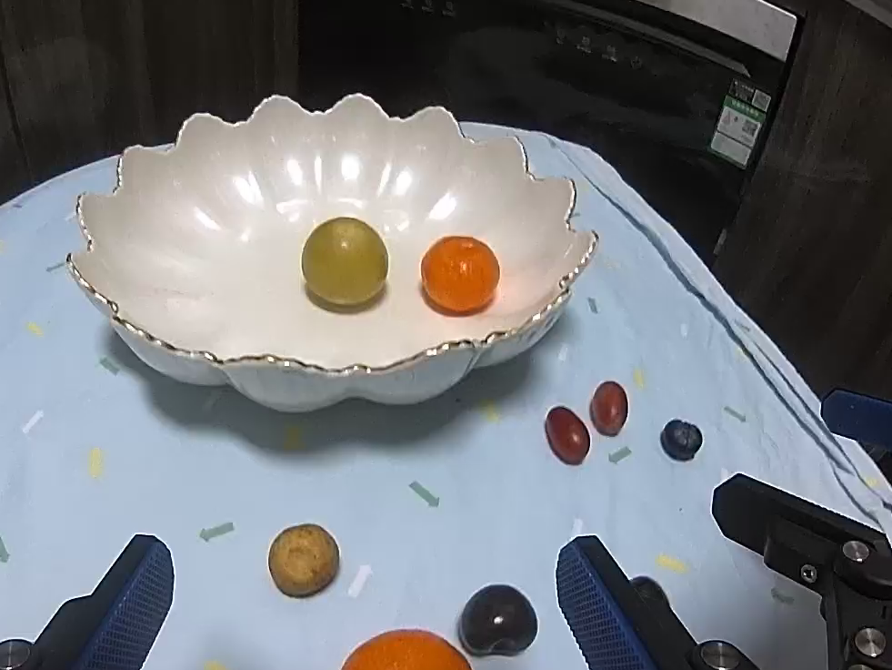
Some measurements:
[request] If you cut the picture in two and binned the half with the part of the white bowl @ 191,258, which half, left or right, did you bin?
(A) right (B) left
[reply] B
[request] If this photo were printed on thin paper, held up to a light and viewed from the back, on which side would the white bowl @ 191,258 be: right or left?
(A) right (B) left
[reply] A
